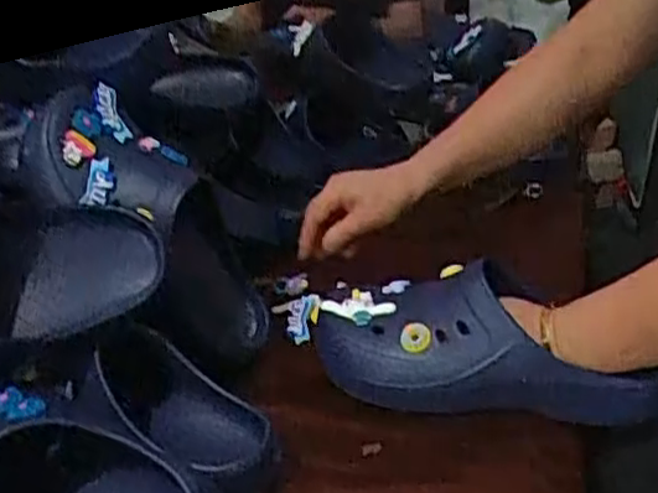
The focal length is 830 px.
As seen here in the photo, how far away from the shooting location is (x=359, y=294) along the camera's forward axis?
72.5 centimetres

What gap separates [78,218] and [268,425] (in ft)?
0.716

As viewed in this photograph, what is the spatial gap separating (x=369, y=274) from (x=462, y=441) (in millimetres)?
293

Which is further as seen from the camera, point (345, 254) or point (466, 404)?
point (345, 254)

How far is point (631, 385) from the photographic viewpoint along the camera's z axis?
2.067ft

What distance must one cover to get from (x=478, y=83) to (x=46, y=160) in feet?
2.851

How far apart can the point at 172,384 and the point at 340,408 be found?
0.145 m

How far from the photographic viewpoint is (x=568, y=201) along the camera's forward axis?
3.482 ft

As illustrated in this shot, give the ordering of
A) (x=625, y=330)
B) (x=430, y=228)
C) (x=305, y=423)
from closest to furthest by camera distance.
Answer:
(x=625, y=330) < (x=305, y=423) < (x=430, y=228)

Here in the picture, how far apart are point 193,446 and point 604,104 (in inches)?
32.99

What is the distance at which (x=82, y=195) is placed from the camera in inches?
27.72

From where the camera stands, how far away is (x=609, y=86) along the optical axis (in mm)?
1127

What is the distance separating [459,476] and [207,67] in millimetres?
544

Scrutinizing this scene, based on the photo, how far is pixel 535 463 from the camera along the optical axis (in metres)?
0.619

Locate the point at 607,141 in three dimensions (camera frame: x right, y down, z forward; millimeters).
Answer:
(453, -170, 1334)

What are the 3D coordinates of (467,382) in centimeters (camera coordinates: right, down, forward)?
(11.0, 10.7, 65.3)

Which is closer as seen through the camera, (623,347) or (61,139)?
(623,347)

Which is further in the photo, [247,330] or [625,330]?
[247,330]

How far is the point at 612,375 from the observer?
2.074ft

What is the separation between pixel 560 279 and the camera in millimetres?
1050

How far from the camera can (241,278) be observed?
799mm

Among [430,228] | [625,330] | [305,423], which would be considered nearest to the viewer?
[625,330]

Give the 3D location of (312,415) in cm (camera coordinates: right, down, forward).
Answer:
(-1.3, 13.8, 68.0)
